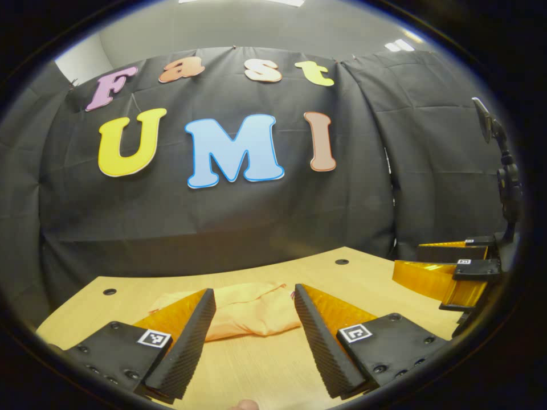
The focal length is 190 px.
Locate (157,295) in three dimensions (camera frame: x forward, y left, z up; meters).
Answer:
(0.460, 0.388, -0.357)

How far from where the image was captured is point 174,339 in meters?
0.057

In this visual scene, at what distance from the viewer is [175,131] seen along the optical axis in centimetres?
67.8

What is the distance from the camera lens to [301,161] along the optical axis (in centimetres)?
80.9

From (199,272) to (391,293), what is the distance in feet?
2.427

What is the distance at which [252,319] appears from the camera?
31.9cm

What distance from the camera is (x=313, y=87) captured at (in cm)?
84.7

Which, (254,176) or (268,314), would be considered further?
(254,176)

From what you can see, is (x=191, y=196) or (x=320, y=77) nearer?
(x=191, y=196)

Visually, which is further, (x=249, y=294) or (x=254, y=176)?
(x=254, y=176)

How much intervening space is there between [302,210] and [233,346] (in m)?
0.669

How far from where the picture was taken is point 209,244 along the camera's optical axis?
2.271 feet

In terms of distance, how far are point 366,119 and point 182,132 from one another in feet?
3.314

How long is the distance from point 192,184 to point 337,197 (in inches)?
26.51

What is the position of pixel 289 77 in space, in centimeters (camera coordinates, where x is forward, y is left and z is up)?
(82.1, -12.8, 85.2)

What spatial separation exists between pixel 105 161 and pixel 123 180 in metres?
0.174

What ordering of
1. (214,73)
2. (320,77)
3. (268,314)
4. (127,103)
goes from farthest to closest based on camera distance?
(320,77)
(214,73)
(127,103)
(268,314)

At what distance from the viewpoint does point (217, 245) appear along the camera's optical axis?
70.2 cm

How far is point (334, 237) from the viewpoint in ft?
2.855

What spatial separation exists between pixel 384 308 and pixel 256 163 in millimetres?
771

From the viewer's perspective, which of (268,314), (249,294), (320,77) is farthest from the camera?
(320,77)

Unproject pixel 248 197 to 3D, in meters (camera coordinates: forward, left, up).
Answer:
(0.751, 0.105, 0.034)

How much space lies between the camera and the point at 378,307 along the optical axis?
0.370 meters
